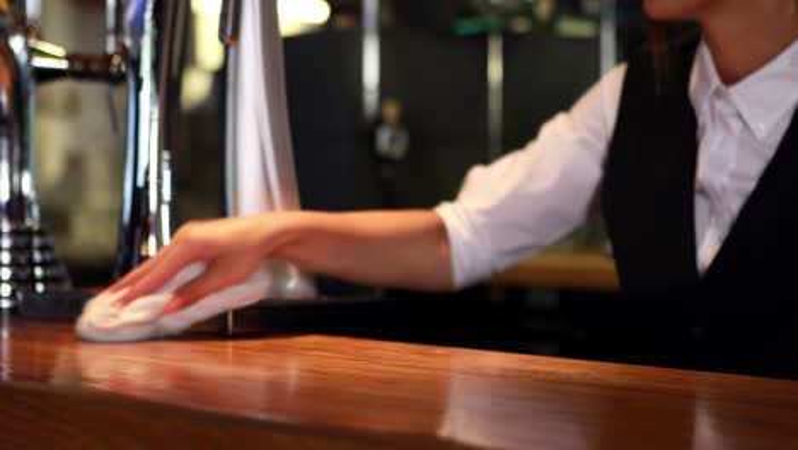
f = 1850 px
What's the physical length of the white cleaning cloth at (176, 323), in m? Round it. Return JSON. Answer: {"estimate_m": 0.19}
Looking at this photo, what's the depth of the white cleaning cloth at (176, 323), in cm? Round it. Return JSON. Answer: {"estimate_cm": 160}
